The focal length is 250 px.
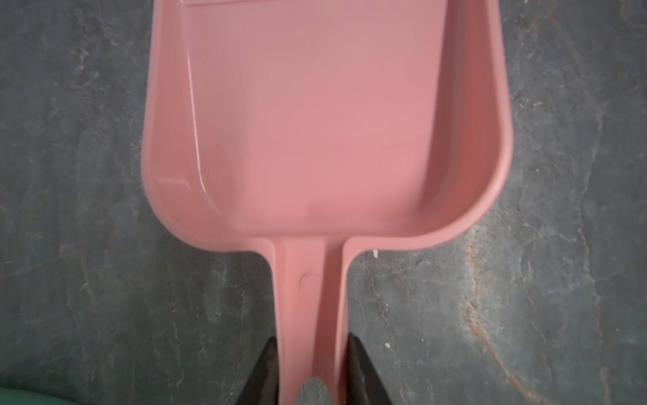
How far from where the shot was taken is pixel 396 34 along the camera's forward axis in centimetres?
11.9

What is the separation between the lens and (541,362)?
0.17 metres

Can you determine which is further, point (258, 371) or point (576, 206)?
point (576, 206)

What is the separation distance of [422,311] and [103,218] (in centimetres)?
27.9

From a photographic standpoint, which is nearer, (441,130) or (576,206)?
(441,130)

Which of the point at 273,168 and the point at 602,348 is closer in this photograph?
the point at 273,168

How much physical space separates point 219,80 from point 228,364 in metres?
0.19

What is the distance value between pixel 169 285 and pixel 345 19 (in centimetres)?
22.1

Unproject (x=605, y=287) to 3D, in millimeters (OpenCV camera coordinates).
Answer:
(185, 52, 171)

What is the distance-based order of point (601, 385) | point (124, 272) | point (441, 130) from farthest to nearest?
point (124, 272) → point (601, 385) → point (441, 130)

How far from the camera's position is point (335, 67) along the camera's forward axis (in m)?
0.12

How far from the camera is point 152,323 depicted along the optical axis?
0.671ft

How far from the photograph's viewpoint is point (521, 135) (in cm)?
18.5

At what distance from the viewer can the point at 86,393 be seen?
0.676 feet

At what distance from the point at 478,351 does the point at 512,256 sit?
6.6 cm

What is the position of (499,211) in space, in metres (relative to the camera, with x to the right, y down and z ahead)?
(0.124, 0.006, 0.183)

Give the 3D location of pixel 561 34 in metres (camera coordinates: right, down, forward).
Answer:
(0.171, -0.113, 0.188)

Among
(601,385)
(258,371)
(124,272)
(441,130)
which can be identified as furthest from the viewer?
(124,272)

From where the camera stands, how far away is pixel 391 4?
0.12 metres

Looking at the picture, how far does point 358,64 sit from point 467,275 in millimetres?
151

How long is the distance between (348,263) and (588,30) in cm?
24.6

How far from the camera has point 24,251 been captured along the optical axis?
225mm

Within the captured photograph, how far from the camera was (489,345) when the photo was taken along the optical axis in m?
0.18
